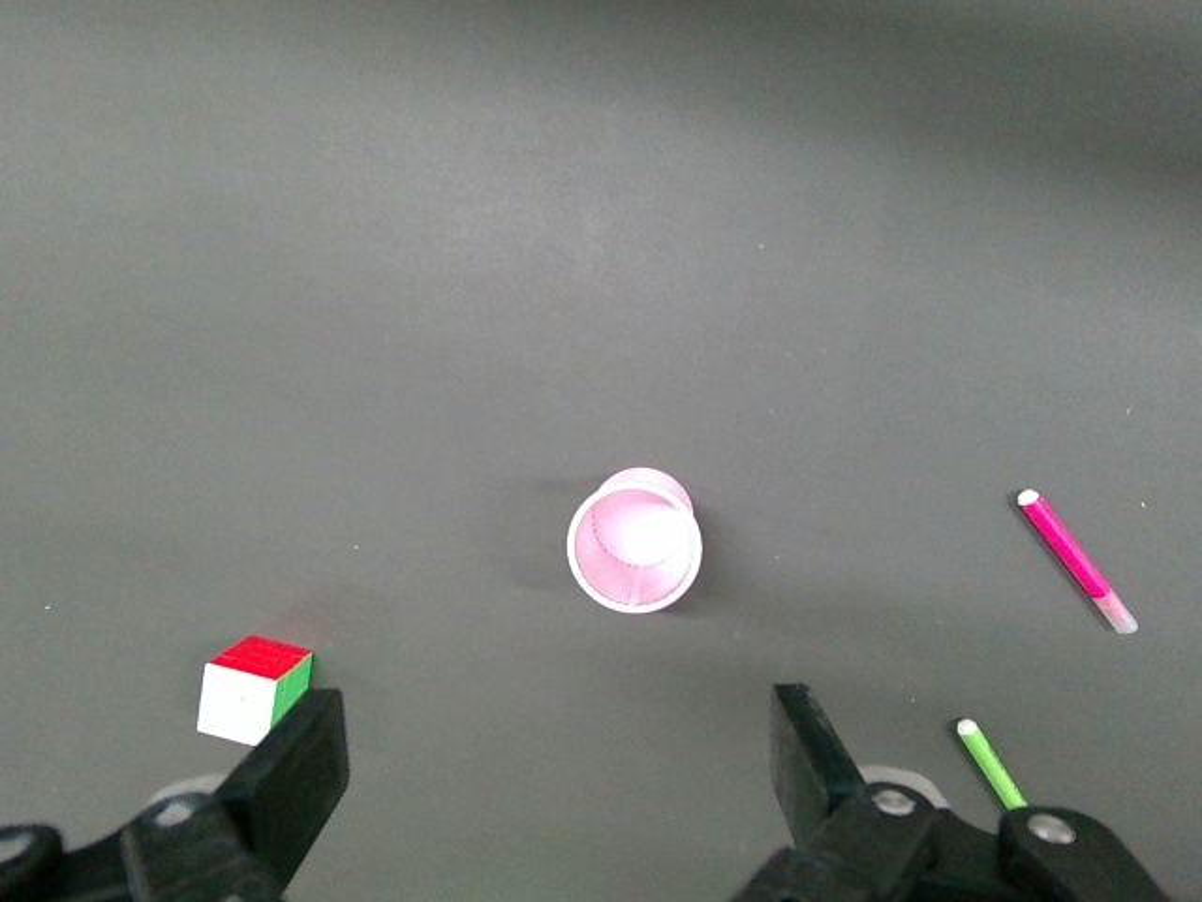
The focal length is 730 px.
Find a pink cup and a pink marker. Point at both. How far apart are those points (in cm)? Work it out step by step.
Pink cup: at (631, 536), depth: about 56.9 cm
Pink marker: at (1033, 502), depth: about 54.0 cm
Gap across the image: about 30.0 cm
Depth gap = 56.9 - 54.0 = 2.9 cm
Straight-line distance = sqrt(gap across the image^2 + depth gap^2) = sqrt(30.0^2 + 2.9^2) = 30.1 cm
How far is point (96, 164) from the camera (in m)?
0.588
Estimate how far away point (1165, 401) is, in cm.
52.9
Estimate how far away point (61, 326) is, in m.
0.609
